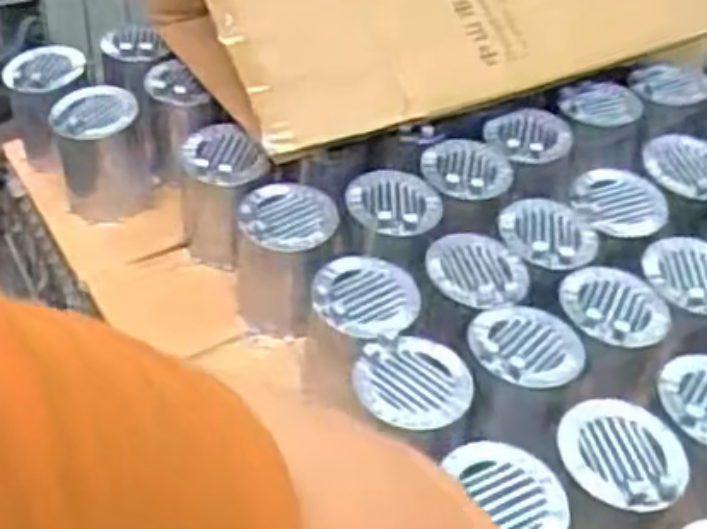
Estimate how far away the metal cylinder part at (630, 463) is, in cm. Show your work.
Edges: (559, 456), (687, 456)
Real size ≈ 8.8 cm
Size in pixels = 687 − 559 = 128 px
Focal length ≈ 950 px
Distance = focal length × real size ÷ size in pixels = 950 × 8.8 ÷ 128 = 65.3 cm
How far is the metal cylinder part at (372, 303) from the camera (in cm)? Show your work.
Edges: (311, 298), (421, 298)
Real size ≈ 9.0 cm
Size in pixels = 421 − 311 = 110 px
Distance = focal length × real size ÷ size in pixels = 950 × 9.0 ÷ 110 = 77.7 cm
